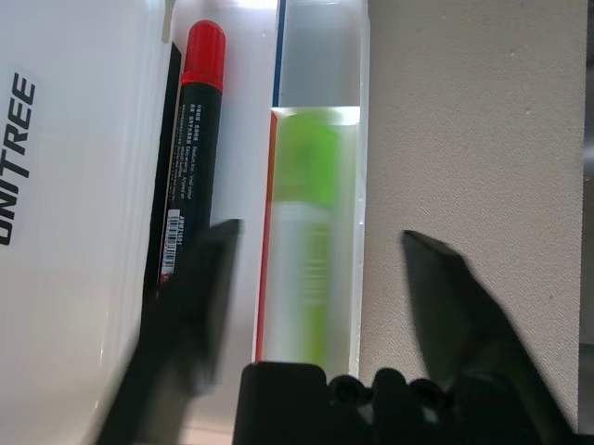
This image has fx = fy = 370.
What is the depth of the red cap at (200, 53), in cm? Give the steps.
True size: about 1.6 cm
Edge pixels: (186, 51), (224, 57)
Size in pixels = sqrt((224 - 186)^2 + (57 - 51)^2) = 38 px
Distance = focal length * true size / size in pixels = 370 * 1.6 / 38 = 15.6 cm
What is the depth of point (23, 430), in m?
0.113
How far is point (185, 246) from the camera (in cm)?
14.5
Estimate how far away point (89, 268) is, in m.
0.136
